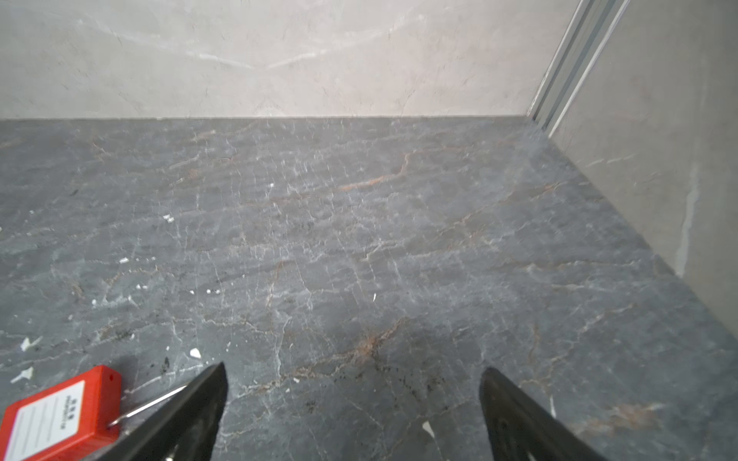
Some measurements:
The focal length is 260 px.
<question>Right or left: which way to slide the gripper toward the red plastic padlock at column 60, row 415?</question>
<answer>left</answer>
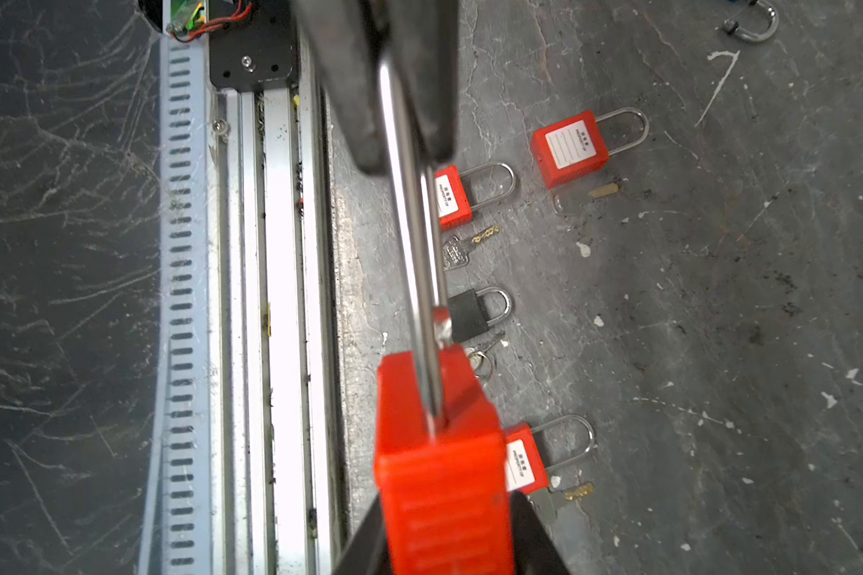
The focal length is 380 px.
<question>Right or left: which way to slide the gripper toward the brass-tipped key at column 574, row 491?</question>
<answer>right</answer>
